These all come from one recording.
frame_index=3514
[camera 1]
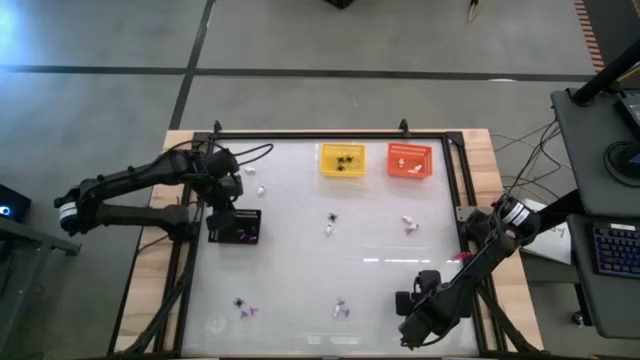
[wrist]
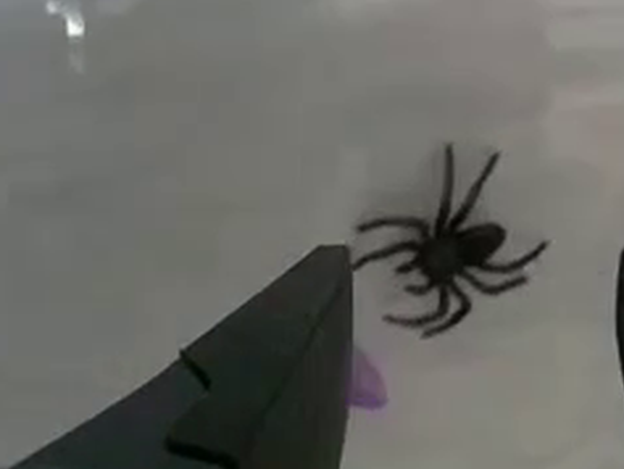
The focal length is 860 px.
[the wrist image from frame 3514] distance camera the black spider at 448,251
0.149m
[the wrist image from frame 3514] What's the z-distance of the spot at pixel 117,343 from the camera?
0.149m
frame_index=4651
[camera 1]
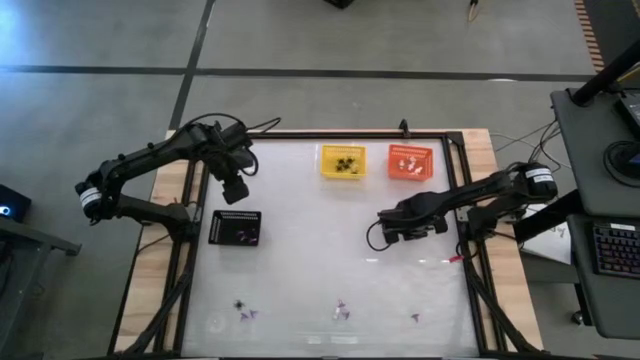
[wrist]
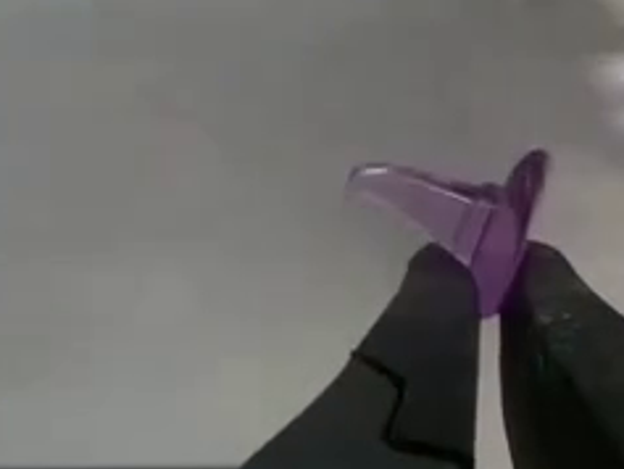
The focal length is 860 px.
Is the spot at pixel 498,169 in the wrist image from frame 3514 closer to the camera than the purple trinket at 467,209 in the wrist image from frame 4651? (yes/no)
no
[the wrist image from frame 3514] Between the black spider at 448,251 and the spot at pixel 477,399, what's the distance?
0.031m
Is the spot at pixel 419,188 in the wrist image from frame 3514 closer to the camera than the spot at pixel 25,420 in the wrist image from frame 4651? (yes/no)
no
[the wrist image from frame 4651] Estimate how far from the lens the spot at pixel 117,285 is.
0.114m
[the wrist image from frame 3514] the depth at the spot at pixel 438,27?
0.135m
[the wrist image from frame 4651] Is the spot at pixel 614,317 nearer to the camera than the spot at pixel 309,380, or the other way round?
the spot at pixel 614,317
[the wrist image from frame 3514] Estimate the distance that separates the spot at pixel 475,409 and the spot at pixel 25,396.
0.078m
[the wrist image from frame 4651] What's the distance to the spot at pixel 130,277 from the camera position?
0.114m
